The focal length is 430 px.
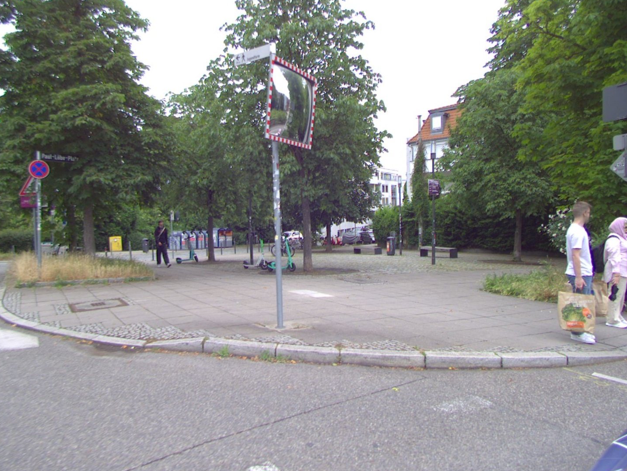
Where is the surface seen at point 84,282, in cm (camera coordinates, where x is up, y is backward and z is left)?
(-109, -1002, 550)

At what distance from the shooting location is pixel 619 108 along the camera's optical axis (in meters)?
8.10

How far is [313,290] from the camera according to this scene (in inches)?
355

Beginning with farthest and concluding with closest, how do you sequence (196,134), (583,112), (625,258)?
(196,134)
(583,112)
(625,258)

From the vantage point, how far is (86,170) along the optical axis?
9731 millimetres

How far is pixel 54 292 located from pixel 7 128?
4.20 m

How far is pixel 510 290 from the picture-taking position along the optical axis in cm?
966

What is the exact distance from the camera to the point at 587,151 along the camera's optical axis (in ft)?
36.5

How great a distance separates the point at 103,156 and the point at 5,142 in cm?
210

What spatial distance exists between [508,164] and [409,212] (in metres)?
13.9

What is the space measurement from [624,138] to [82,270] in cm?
1158

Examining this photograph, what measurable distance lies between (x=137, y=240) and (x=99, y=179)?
31.1 meters

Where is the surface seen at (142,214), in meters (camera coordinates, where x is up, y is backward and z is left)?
(1.92, -40.77, 16.53)

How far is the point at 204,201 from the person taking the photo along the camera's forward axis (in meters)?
20.6

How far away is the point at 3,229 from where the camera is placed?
3441 cm

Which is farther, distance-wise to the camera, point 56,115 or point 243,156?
point 243,156

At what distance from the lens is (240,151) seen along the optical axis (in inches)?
477

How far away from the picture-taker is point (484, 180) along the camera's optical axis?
2001cm

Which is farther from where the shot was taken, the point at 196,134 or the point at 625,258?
the point at 196,134

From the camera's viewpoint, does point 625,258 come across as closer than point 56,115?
Yes

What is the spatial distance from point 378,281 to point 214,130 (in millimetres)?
6025

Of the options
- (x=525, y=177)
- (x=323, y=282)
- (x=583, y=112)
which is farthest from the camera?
(x=525, y=177)

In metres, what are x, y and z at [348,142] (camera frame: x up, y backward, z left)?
(2.66, -12.98, -1.02)
